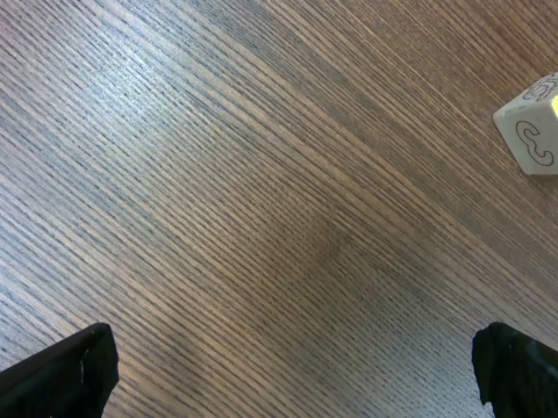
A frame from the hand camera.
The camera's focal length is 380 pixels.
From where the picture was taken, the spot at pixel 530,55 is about 148 millimeters away.
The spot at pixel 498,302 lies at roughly 155 millimeters from the camera.
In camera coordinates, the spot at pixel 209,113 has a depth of 140 millimeters.
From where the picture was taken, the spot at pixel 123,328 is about 144 millimeters away.
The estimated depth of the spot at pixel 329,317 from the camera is 149 millimeters.
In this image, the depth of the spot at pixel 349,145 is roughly 145 millimeters.
